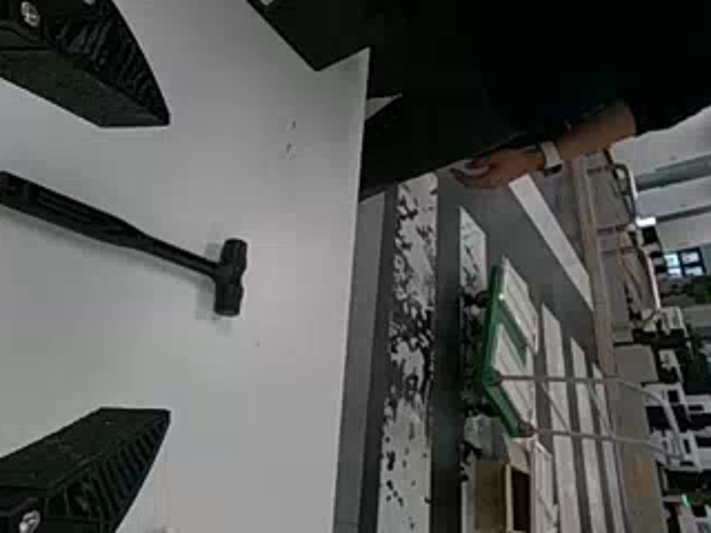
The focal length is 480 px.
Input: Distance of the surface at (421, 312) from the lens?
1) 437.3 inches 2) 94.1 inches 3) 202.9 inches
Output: 2) 94.1 inches
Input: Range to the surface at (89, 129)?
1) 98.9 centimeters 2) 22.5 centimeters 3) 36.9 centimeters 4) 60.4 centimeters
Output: 3) 36.9 centimeters
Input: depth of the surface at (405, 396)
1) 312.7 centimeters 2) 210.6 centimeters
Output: 2) 210.6 centimeters
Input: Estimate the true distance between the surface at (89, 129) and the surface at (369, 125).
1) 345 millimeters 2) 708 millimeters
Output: 2) 708 millimeters
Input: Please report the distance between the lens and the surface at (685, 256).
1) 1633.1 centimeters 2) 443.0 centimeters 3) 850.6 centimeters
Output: 3) 850.6 centimeters
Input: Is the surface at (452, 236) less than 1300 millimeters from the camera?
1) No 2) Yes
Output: 1) No
